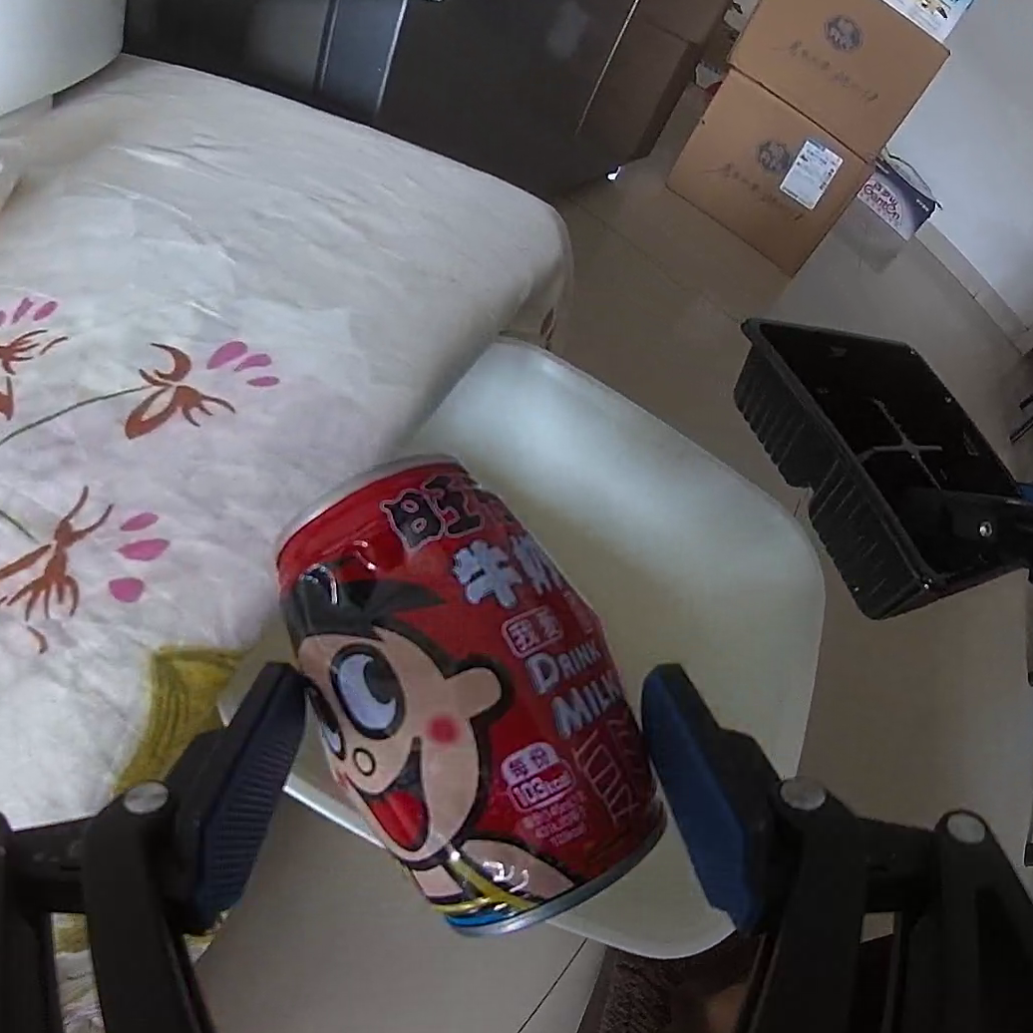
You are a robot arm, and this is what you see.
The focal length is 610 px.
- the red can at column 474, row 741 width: 5.6 centimeters
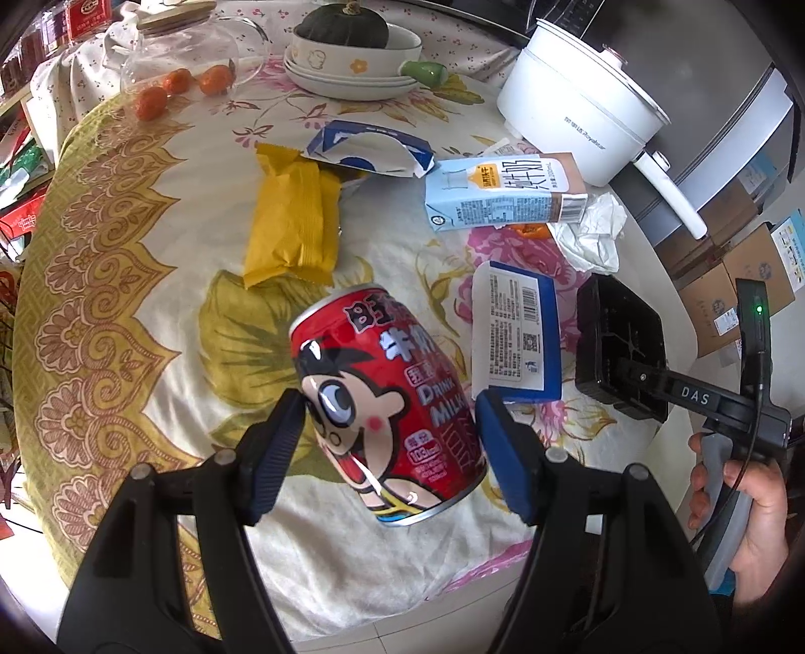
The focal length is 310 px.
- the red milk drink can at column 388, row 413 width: 5.7 centimeters
